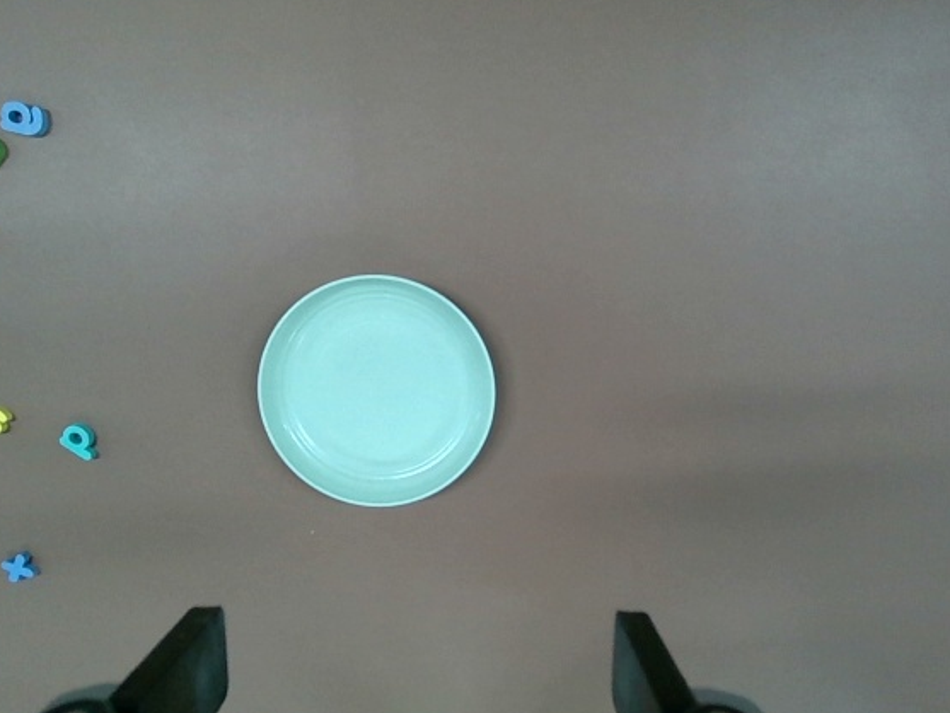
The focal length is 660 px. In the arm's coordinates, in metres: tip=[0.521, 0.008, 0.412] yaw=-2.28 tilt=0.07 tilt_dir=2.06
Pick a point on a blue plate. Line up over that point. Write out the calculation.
Blue plate: at (376, 379)
Going straight down, the gripper lands at: (463, 372)
Offset right in the image ≈ -0.076 m
Offset up in the image ≈ -0.006 m
Image right, in the arm's axes = (cos(yaw), sin(yaw)) = (cos(-2.28), sin(-2.28)) = (-0.651, -0.759)
Image up, in the arm's axes = (-sin(yaw), cos(yaw)) = (0.759, -0.651)
Move = offset right × image right + offset up × image up = -0.076 × (-0.651, -0.759) + (-0.006) × (0.759, -0.651) = (0.045, 0.062) m
New position = tip + move = (0.521, 0.008) + (0.045, 0.062) = (0.566, 0.070) m
Distance to move = √(0.045² + 0.062²) = 0.077 m
Lined up before moving (within 0.02 m)? 0.077 ≥ 0.02, so no
